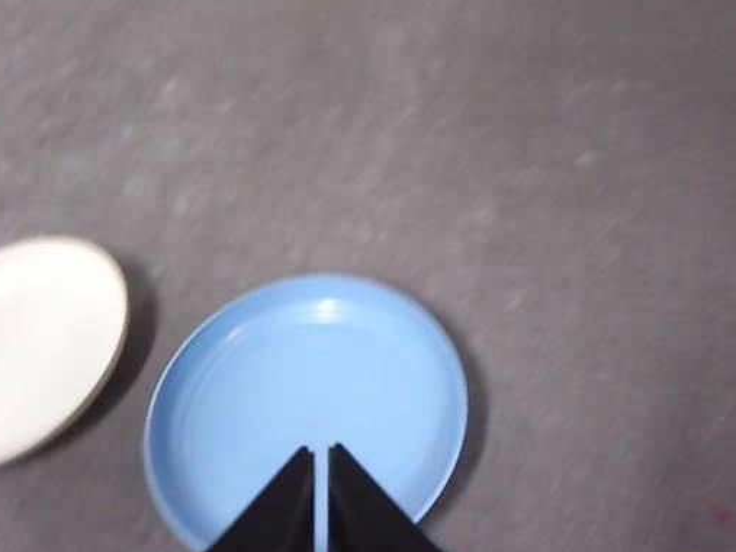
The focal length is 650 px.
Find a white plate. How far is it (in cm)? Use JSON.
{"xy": [10, 347], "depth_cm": 50.5}
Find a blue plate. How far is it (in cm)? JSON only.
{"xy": [317, 362], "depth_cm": 43.5}
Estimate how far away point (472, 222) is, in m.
0.480
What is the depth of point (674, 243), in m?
0.432
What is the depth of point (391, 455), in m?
0.387
